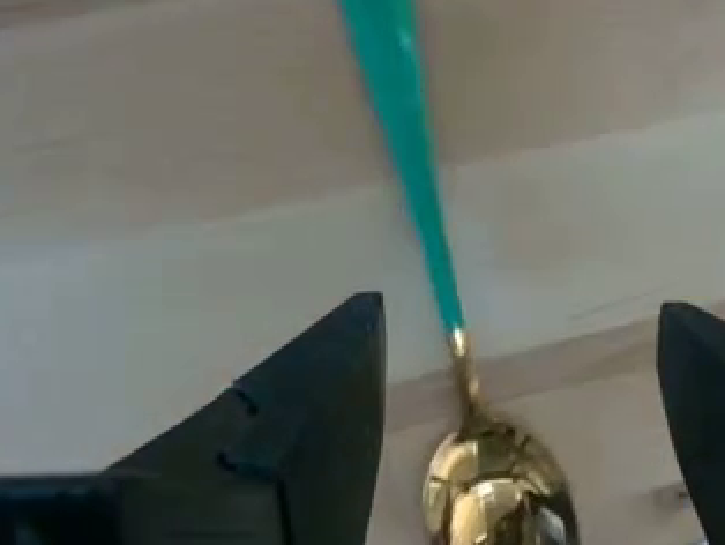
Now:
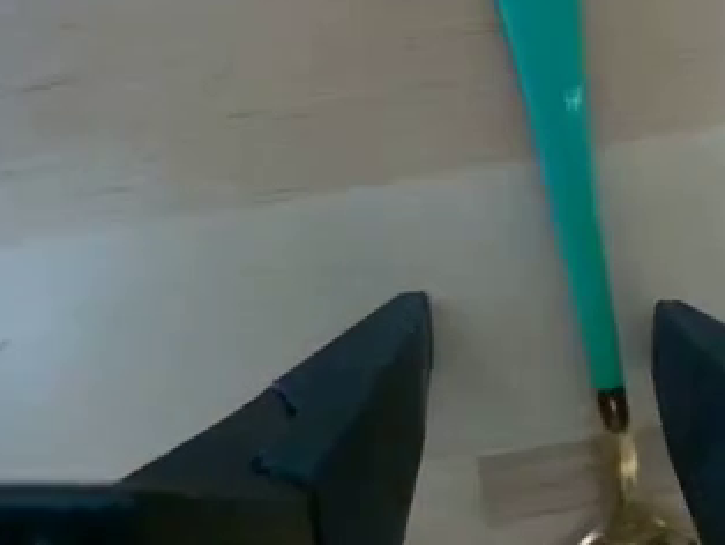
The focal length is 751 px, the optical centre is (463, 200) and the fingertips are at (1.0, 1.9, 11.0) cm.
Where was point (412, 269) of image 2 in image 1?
[318, 262]
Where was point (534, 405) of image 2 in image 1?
[409, 348]
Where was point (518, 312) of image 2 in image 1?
[395, 286]
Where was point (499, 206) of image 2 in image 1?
[372, 215]
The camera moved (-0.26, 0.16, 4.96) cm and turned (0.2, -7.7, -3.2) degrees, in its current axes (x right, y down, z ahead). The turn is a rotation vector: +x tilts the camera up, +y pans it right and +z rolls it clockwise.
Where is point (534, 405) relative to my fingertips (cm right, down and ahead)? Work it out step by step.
In image 1: (409, 348)
Lens distortion: small
Corrected for the turn = (409, 348) rotated by (-0.2, 7.7, 3.2) degrees = (502, 350)
Disparity in y = 350 - 405 = -55 px
Pixels from centre = 350 - 200 = 150 px
Depth = (focal length * move down - pixels from centre * move ahead) / disparity = (751 * 0.16 - 150 * 4.96) / (-55) = (120.16 - 744) / (-55) = -623.84 / (-55) = 11.3 cm
Right of the camera = (x - centre x) * depth / focal length = (534 - 463) * 11.3 / 751 = 1.1 cm
Down from the camera = (y - centre y) * depth / focal length = (405 - 200) * 11.3 / 751 = 3.1 cm
From the fingertips = (right, down, depth) - fingertips = (1.1, 3.1, 11.3) - (1.0, 1.9, 11.0) = (0.1, 1.2, 0.3) cm
Between the fingers? maybe
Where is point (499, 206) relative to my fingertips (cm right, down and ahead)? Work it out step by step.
In image 1: (372, 215)
Lens distortion: small
Corrected for the turn = (372, 215) rotated by (-0.2, 7.7, 3.2) degrees = (473, 215)
Disparity in x = 473 - 499 = -26 px
Pixels from centre = 473 - 463 = 10 px
Depth = (focal length * move right - pixels from centre * move ahead) / disparity = (751 * (-0.26) - 10 * 4.96) / (-26) = (-195.26 - 49.6) / (-26) = -244.86 / (-26) = 9.4 cm
Right of the camera = (x - centre x) * depth / focal length = (499 - 463) * 9.4 / 751 = 0.5 cm
Down from the camera = (y - centre y) * depth / focal length = (206 - 200) * 9.4 / 751 = 0.1 cm
From the fingertips = (right, down, depth) - fingertips = (0.5, 0.1, 9.4) - (1.0, 1.9, 11.0) = (-0.5, -1.8, -1.6) cm
Between the fingers? no
